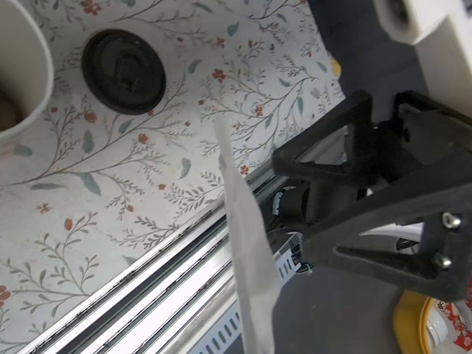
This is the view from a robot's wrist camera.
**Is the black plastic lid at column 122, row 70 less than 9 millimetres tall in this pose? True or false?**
False

